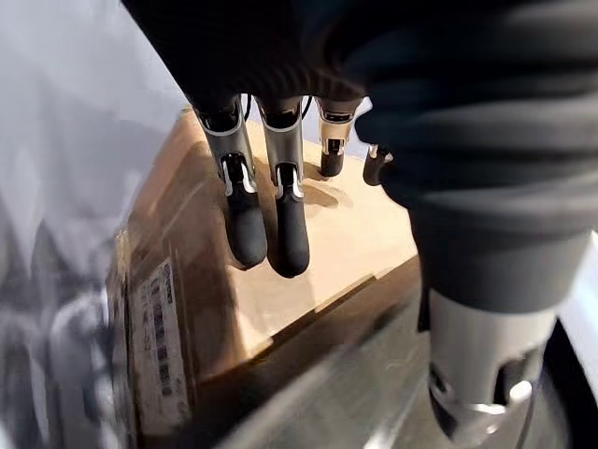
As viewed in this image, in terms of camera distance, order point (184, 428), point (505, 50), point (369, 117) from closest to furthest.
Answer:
point (505, 50)
point (369, 117)
point (184, 428)

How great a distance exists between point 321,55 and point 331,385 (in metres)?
0.09

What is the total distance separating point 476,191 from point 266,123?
0.09 m

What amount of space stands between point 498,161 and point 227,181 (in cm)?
9.9

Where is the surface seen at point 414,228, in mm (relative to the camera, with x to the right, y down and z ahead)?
(24, -3, 65)

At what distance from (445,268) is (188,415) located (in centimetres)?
10.8

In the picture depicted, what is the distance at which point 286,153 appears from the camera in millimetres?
129

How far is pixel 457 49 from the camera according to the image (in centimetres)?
4.5

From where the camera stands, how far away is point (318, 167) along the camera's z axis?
19.5 cm

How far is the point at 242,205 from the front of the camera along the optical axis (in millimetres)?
122

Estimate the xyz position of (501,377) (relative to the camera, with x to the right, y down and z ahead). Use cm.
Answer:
(4.4, 3.1, 6.7)

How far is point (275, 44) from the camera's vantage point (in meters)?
0.07

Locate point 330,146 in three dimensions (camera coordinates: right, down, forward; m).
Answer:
(0.014, -0.052, 0.161)

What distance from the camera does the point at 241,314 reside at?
0.348 ft

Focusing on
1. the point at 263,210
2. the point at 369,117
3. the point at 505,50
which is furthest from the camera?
the point at 263,210

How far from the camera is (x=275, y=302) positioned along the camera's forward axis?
0.381 feet

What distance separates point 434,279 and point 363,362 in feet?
0.17

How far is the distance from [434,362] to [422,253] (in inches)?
1.23

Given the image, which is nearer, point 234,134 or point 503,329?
point 503,329

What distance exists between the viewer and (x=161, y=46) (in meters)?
0.07

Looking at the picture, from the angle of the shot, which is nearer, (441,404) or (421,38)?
(421,38)

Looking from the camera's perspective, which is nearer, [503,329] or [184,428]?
[503,329]

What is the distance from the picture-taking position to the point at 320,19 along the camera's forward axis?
0.06m
